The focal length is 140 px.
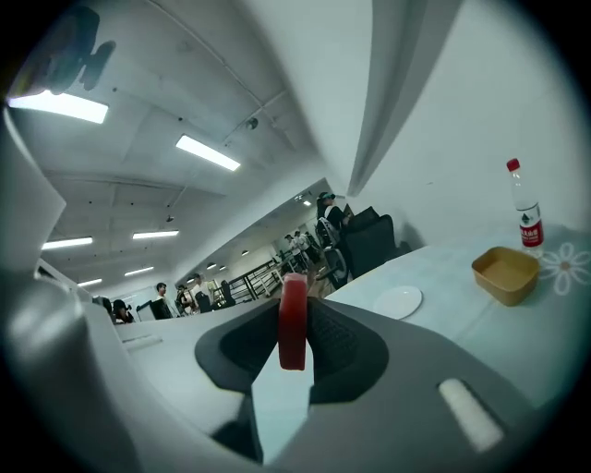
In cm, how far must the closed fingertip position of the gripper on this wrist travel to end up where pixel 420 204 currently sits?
115.5

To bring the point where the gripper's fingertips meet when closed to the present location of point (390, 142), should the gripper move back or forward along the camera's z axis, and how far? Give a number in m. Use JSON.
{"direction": "forward", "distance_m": 0.635}

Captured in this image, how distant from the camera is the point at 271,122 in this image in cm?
211.0

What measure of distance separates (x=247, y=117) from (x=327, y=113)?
1367 millimetres

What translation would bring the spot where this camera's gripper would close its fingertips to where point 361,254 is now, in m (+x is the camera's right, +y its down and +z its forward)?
(0.650, 0.153, 1.188)

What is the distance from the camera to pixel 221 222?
157.69 inches

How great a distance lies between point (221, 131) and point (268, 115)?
2.654 feet

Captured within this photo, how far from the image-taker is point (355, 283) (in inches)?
25.90

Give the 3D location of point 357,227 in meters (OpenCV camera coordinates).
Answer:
(0.626, -0.060, 1.350)

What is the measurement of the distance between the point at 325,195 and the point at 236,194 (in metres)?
2.840

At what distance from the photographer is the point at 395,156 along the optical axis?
30.80 inches

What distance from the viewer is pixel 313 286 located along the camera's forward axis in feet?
10.509

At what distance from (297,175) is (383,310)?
330.5 cm

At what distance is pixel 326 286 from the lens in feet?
9.155

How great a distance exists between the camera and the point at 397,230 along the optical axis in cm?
147.9

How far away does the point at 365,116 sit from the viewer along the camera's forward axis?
23.53 inches

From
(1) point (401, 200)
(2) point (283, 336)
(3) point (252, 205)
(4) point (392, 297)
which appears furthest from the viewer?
(3) point (252, 205)

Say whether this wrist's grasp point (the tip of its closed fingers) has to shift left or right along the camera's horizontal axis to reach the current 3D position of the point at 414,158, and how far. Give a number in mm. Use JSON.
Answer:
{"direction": "right", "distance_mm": 697}

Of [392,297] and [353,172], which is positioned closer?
[392,297]

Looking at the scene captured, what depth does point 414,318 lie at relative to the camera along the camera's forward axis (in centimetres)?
26.1

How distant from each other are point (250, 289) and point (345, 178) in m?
3.999

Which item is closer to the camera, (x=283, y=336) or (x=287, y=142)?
(x=283, y=336)

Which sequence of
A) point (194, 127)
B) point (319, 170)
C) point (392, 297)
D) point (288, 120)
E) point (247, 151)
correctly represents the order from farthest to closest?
point (319, 170) → point (247, 151) → point (288, 120) → point (194, 127) → point (392, 297)

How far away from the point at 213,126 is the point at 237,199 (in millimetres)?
2282

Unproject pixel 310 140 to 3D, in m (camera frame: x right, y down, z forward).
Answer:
(0.332, -2.116, 2.839)

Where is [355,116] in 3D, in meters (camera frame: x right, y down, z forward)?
(0.362, -0.706, 0.661)

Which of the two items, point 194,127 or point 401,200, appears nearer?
point 401,200
